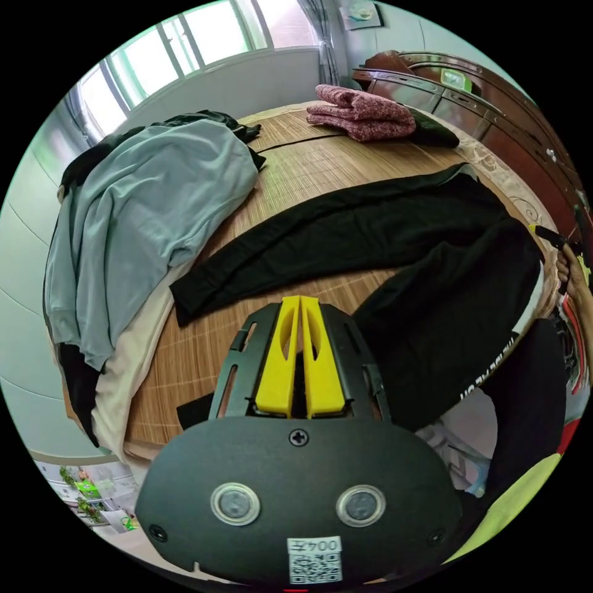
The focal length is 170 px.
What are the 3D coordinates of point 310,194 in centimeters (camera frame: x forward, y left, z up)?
(34.5, -2.6, 24.0)

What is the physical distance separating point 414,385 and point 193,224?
474 millimetres

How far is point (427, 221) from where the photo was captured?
0.257m

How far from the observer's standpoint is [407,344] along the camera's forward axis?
7.82 inches

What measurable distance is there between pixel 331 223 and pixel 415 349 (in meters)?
0.249

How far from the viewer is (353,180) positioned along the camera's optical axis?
0.346m

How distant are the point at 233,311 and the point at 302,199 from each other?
27.6 centimetres

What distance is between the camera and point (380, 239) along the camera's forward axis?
0.268 metres

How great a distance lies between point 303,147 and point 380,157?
0.251 m

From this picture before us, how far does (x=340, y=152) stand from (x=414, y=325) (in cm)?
52.6

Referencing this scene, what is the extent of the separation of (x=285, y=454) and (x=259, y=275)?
0.864 feet

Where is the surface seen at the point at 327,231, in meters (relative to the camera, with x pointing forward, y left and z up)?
(0.291, -0.052, 0.125)

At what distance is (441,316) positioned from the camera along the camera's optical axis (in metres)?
0.201

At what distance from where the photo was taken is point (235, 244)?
1.003 feet

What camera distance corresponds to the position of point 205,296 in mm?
273

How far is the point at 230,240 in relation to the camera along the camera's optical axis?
333mm

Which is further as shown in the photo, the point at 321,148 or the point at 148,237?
the point at 321,148

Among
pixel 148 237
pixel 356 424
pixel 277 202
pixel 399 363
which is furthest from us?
pixel 277 202

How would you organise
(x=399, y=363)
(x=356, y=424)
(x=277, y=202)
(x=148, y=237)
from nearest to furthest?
(x=356, y=424) → (x=399, y=363) → (x=148, y=237) → (x=277, y=202)

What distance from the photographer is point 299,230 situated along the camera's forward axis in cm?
30.2

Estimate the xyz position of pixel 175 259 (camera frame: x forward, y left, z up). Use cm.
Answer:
(28.6, 24.2, 8.3)

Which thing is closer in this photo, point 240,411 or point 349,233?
point 240,411
